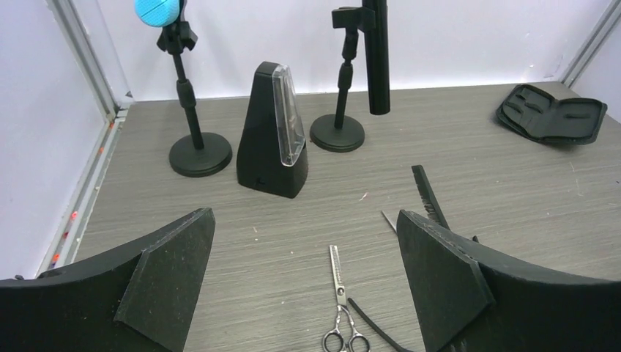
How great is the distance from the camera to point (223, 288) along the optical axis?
405 millimetres

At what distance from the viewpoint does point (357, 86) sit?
781mm

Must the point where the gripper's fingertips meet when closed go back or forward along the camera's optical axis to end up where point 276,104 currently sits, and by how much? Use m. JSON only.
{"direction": "forward", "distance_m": 0.272}

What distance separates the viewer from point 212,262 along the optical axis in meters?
0.431

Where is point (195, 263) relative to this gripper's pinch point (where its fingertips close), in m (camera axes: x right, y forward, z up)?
(-0.043, -0.023, -0.016)

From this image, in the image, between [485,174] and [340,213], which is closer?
[340,213]

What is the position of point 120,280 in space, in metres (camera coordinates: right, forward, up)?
(-0.046, 0.076, -0.025)

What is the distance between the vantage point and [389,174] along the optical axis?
571 mm

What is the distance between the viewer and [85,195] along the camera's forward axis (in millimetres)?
507

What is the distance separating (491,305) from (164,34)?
0.471 metres

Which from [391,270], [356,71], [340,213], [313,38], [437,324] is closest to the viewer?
[437,324]

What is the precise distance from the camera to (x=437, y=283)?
0.103 m

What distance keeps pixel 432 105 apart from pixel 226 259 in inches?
22.73

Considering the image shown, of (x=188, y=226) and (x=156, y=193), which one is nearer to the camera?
(x=188, y=226)

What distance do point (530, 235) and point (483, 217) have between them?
0.071 m

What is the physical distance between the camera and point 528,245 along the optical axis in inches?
18.75

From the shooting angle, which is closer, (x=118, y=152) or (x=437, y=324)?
(x=437, y=324)

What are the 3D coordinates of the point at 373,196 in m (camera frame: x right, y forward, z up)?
(0.106, 0.529, -0.034)

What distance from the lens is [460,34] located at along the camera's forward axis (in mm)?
738

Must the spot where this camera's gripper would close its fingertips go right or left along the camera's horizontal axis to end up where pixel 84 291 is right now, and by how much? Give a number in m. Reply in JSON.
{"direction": "left", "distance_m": 0.043}

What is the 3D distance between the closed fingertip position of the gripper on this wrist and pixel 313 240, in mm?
324

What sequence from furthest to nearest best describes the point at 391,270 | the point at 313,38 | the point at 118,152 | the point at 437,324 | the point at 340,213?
the point at 313,38, the point at 118,152, the point at 340,213, the point at 391,270, the point at 437,324

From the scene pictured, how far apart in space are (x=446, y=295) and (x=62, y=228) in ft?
1.944

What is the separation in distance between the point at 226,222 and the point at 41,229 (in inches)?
10.65

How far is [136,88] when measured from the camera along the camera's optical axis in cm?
69.1

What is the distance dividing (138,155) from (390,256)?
46.8 centimetres

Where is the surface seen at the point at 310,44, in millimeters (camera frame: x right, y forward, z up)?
(1, 692, 290)
